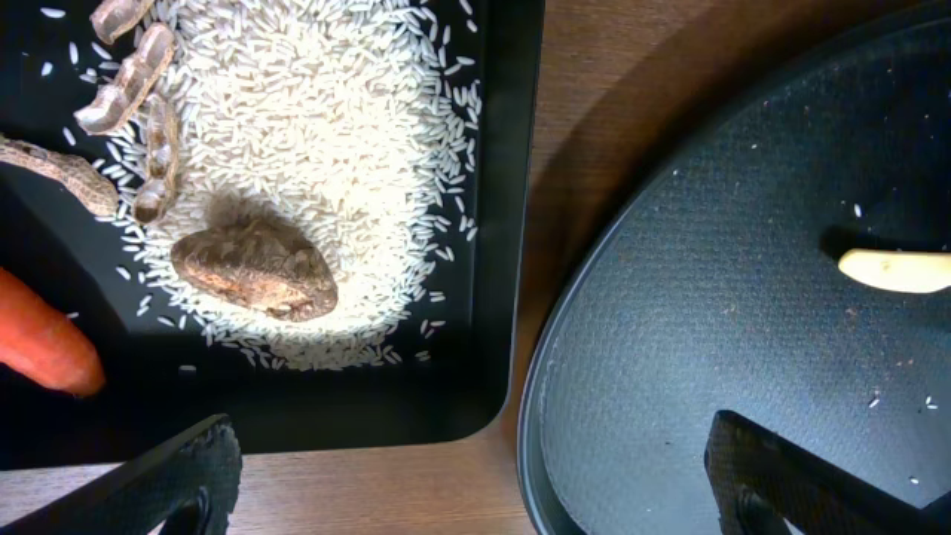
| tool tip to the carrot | 17.7 centimeters. |
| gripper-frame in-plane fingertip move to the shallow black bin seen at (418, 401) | Left: 2.5 centimeters and down: 7.3 centimeters. |
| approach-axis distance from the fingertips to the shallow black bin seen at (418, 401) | 9.3 centimeters. |
